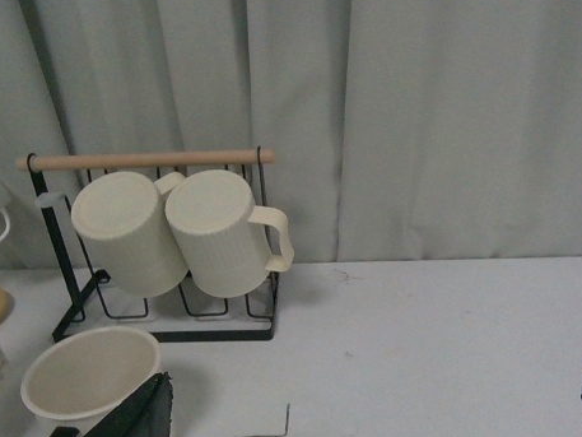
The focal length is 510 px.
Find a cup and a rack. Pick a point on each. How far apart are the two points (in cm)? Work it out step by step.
Cup: pixel (218, 223), depth ≈ 41.4 cm
Rack: pixel (248, 319), depth ≈ 53.5 cm
Gap across the image ≈ 9.2 cm
Depth gap = 53.5 - 41.4 = 12.1 cm
Distance = √(gap across the image² + depth gap²) = √(9.2² + 12.1²) = 15.2 cm
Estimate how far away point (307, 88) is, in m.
0.503
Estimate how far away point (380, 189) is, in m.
0.567
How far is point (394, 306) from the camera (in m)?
0.560
